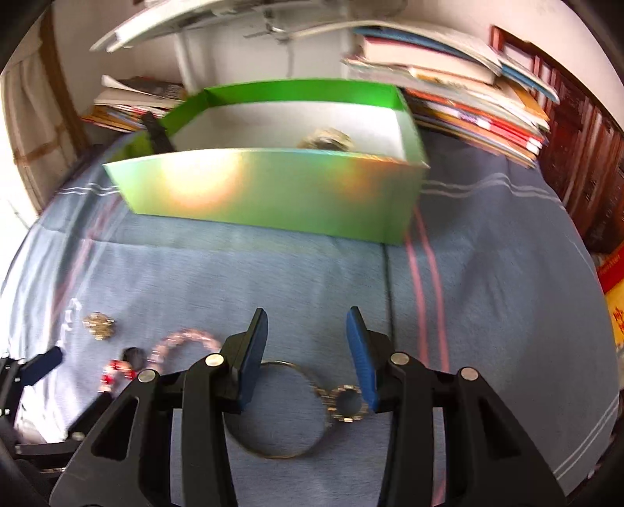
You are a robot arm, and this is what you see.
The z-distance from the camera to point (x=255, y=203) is 17 centimeters.
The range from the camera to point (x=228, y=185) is 16 centimeters.
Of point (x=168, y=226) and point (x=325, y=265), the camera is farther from point (x=168, y=226).
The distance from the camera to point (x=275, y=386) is 12 centimeters.
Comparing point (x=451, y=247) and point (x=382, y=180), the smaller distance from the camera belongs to point (x=382, y=180).
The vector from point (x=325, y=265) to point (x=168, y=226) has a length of 15 centimeters.
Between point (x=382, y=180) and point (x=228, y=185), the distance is 10 centimeters.
